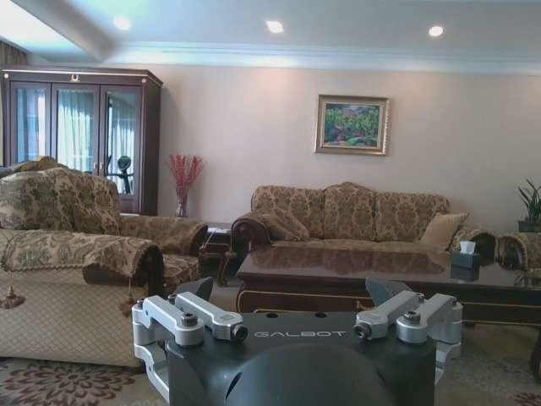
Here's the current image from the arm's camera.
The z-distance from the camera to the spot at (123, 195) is 334.6 cm.
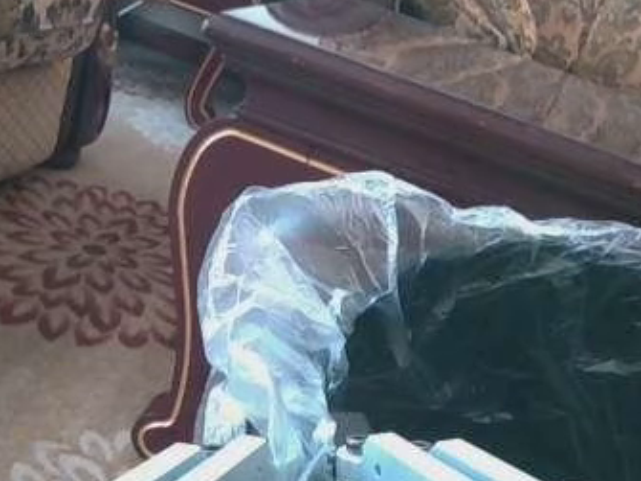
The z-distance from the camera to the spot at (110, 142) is 172.1 cm.
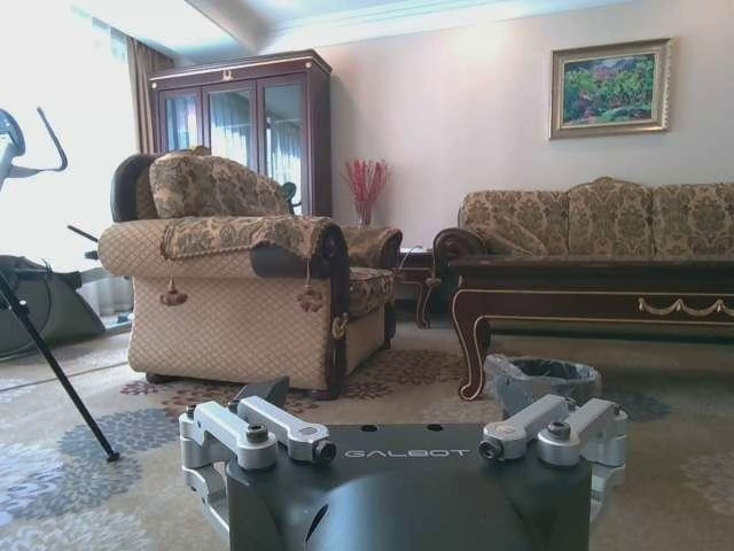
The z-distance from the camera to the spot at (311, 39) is 379.2 cm.
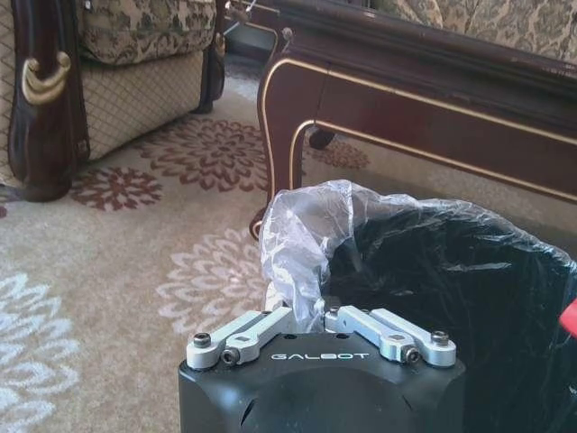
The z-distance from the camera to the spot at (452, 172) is 149.6 cm.
